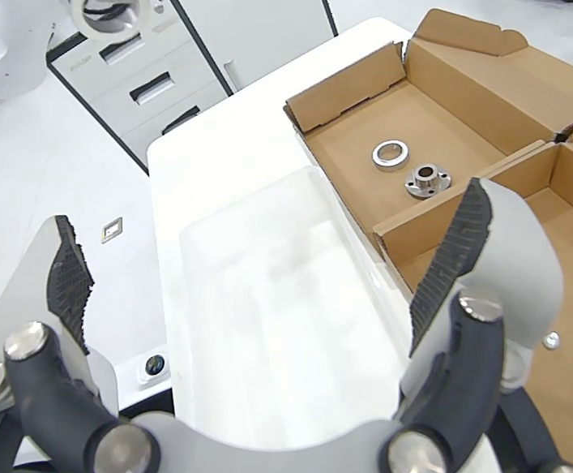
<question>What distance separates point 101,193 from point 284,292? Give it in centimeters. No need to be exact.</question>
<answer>187</answer>
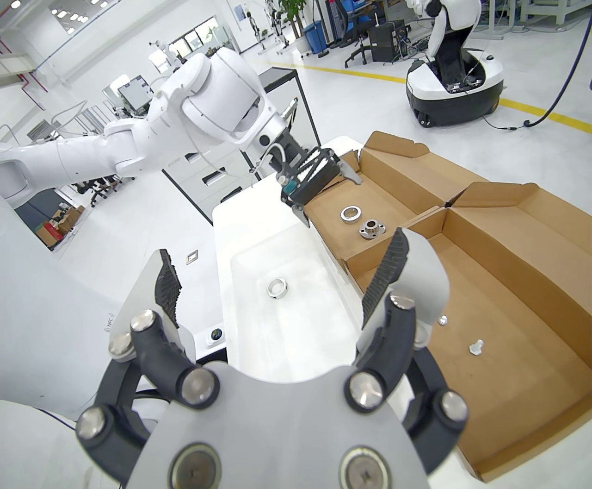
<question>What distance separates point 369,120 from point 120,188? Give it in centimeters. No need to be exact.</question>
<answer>438</answer>
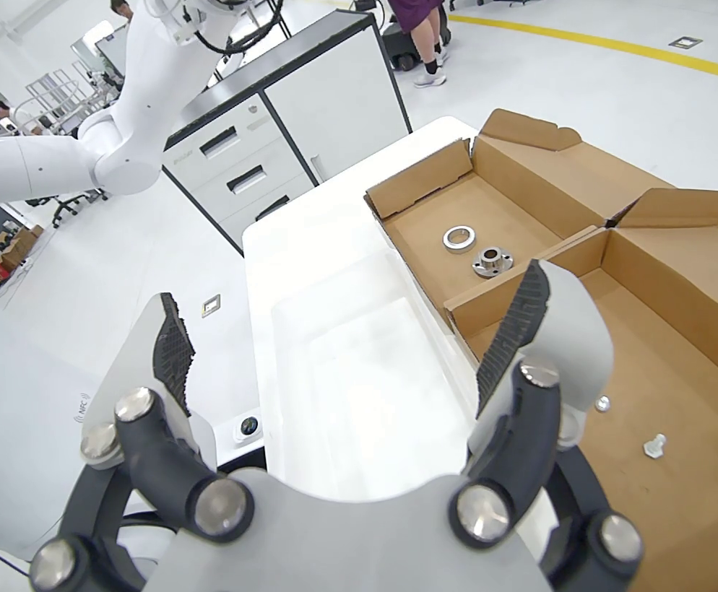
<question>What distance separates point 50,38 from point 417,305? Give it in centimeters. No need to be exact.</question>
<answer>678</answer>
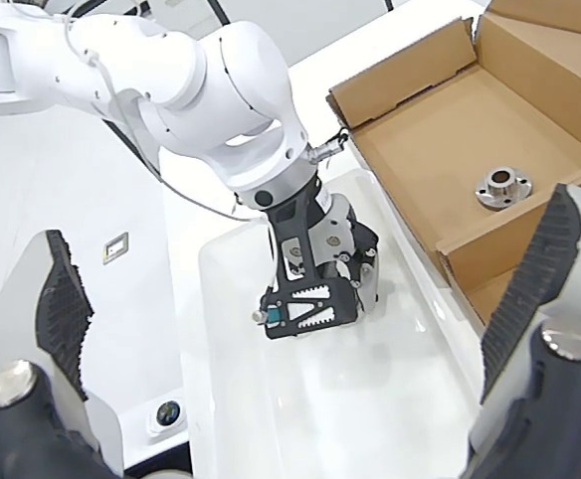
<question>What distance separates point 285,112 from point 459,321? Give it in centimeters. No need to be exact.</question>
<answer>24</answer>
